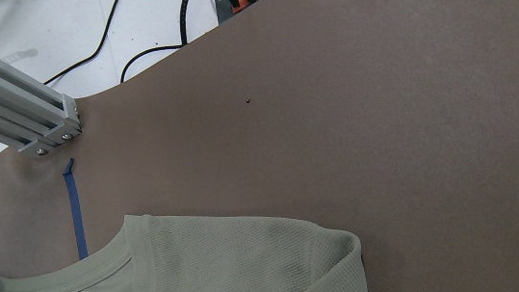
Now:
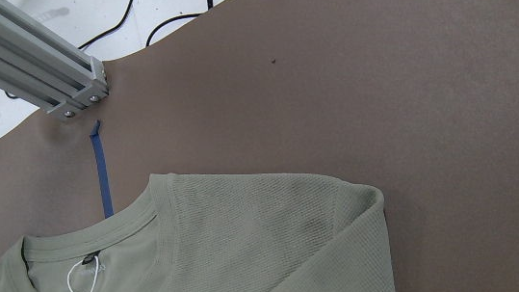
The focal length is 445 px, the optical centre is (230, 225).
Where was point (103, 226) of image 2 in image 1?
[77, 269]
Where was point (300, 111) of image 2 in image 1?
[276, 152]
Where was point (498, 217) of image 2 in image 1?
[475, 264]
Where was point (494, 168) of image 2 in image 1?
[470, 214]
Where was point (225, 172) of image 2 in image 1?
[201, 213]
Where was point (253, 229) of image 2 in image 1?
[231, 274]
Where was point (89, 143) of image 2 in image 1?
[62, 181]
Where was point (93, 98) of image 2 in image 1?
[66, 136]
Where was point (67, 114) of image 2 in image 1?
[39, 152]
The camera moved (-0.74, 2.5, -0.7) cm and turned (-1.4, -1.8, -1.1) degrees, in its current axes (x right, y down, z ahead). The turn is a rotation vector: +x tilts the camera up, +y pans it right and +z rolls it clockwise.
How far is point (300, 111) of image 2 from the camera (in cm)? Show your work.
In image 1: (276, 152)
Lens distortion: small
With the camera's turn undone = (276, 152) rotated by (1.4, 1.8, 1.1) degrees = (292, 142)
Parallax in y = 142 - 111 = 31 px
Pixels from centre = 142 - 225 = -83 px
Depth = (focal length · move down - pixels from centre · move ahead) / parallax = (445 · 2.5 - (-83) · (-0.7)) / 31 = (1112.5 - 58.1) / 31 = 1054.4 / 31 = 34.0 cm
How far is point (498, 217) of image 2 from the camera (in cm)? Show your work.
In image 1: (475, 264)
Lens distortion: small
With the camera's turn undone = (475, 264) rotated by (1.4, 1.8, 1.1) degrees = (492, 259)
Parallax in y = 259 - 217 = 42 px
Pixels from centre = 259 - 225 = 34 px
Depth = (focal length · move down - pixels from centre · move ahead) / parallax = (445 · 2.5 - 34 · (-0.7)) / 42 = (1112.5 - (-23.8)) / 42 = 1136.3 / 42 = 27.1 cm
